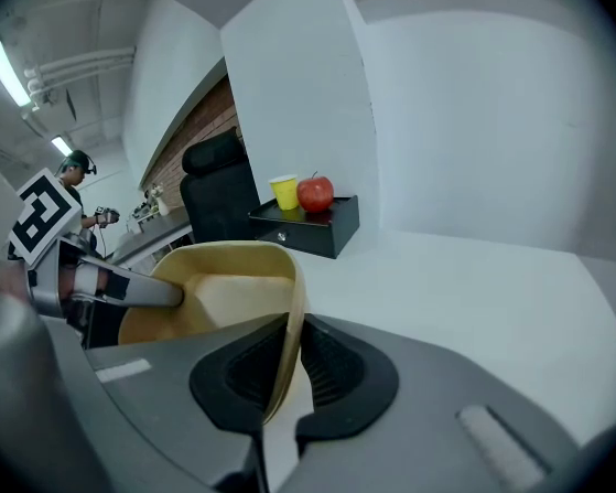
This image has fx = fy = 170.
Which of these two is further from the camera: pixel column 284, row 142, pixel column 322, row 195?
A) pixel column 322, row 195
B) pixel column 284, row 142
B
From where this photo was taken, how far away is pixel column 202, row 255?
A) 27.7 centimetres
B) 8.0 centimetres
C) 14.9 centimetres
C
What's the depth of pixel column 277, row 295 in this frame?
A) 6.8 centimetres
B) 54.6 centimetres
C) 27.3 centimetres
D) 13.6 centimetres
D
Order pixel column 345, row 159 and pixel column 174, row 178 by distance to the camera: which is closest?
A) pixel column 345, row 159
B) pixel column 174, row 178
A
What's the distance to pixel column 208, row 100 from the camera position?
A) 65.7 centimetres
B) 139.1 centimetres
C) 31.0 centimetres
A
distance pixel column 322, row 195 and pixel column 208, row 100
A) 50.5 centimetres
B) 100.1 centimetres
B
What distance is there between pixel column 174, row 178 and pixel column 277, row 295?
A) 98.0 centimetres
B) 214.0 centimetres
B
